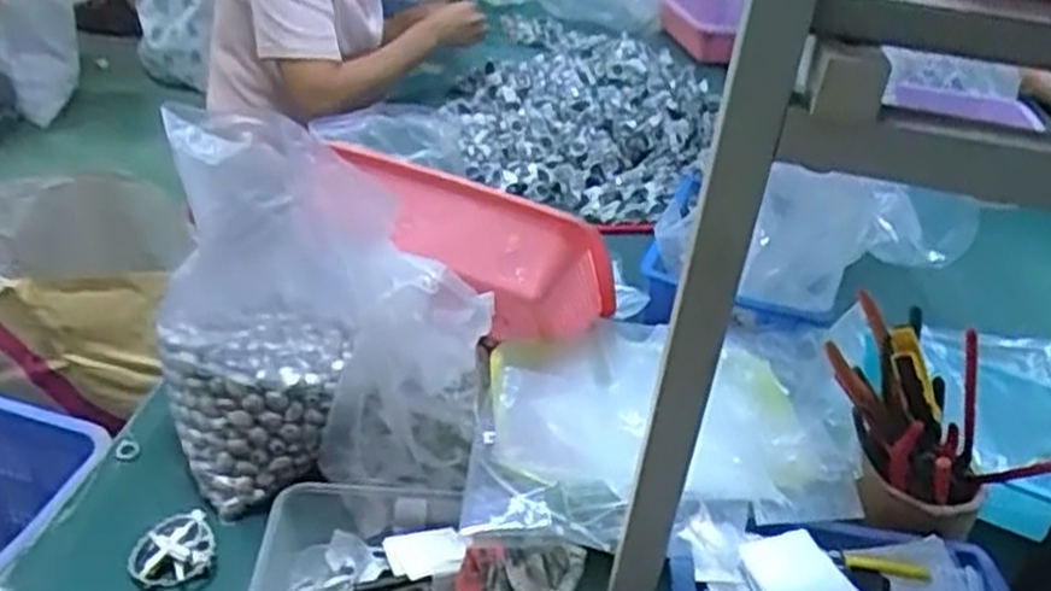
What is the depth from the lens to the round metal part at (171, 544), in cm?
71.6
